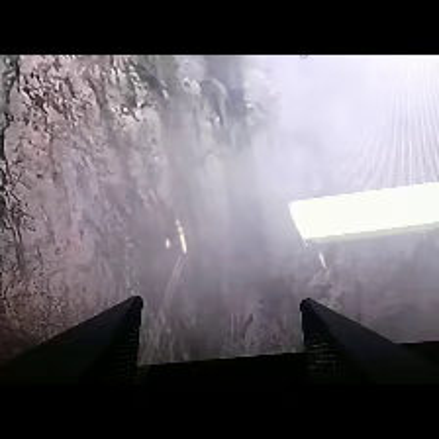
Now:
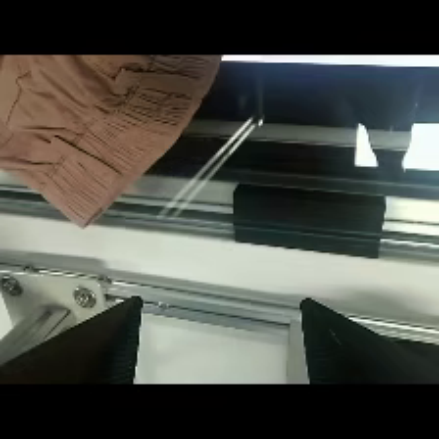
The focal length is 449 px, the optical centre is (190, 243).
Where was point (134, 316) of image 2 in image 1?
on the gripper
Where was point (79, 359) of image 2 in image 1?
on the gripper
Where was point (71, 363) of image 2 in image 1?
on the gripper
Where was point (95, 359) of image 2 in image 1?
on the gripper
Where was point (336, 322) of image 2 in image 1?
on the gripper
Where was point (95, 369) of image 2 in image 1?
on the gripper
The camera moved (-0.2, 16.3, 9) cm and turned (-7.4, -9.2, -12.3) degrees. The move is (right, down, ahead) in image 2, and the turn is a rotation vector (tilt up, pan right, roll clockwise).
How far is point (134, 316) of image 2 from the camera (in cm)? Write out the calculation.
Match in image 1: it moves with the camera, so can't triangulate
Depth by eye ≈ 15.3 cm
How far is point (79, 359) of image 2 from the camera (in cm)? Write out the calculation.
Match in image 1: it moves with the camera, so can't triangulate
Depth by eye ≈ 11.1 cm
